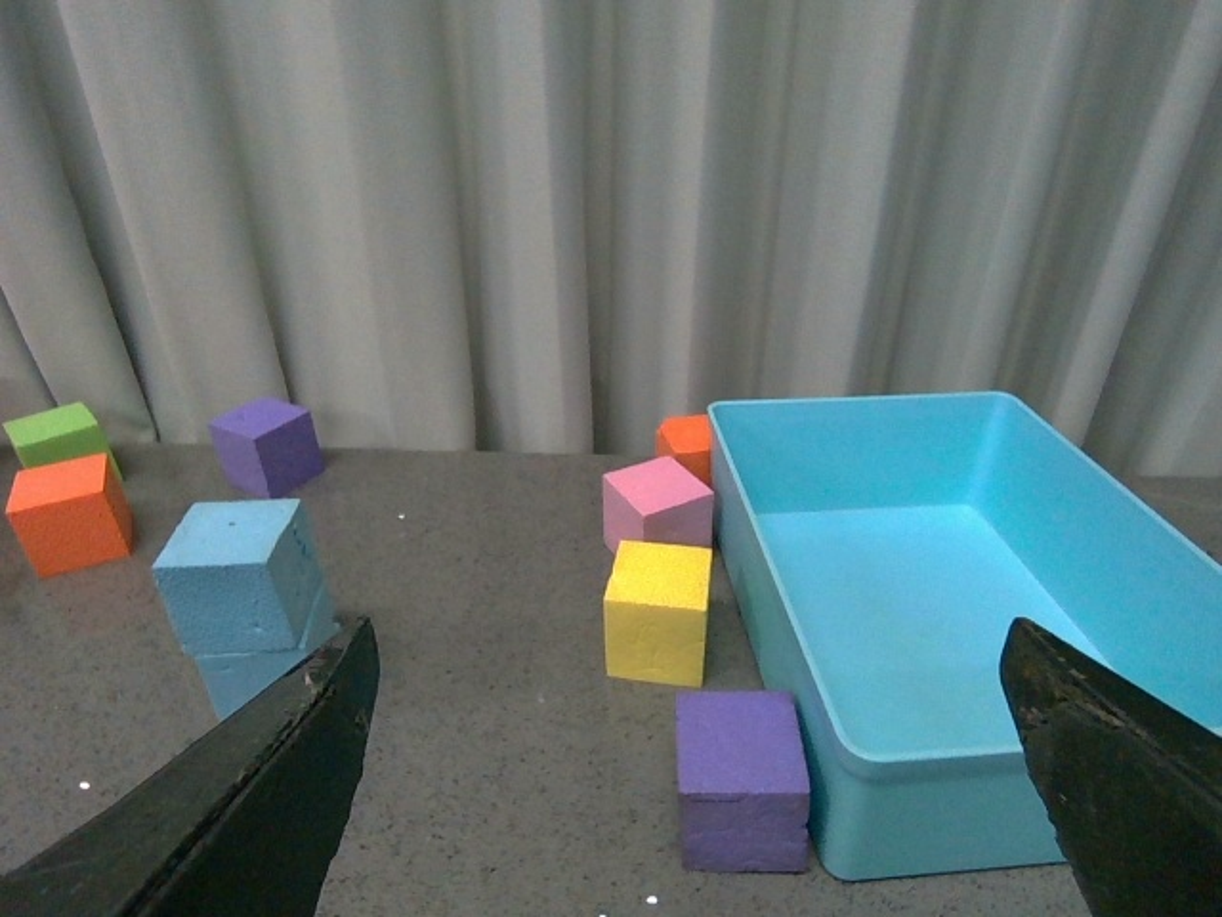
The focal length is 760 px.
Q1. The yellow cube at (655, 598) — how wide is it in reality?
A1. 59 millimeters

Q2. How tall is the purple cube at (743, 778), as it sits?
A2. 61 millimeters

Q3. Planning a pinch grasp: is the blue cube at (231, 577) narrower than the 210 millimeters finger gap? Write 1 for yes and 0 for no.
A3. 1

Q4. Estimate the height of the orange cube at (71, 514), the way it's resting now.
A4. 63 millimeters

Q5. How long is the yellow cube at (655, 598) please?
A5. 82 millimeters

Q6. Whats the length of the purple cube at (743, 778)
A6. 80 millimeters

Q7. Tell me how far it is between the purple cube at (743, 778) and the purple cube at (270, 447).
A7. 477 millimeters

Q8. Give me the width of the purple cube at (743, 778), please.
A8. 56 millimeters

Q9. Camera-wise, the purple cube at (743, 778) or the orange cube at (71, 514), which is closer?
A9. the purple cube

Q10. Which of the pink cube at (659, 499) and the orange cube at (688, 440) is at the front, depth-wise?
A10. the pink cube

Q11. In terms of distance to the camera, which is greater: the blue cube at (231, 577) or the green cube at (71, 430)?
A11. the green cube

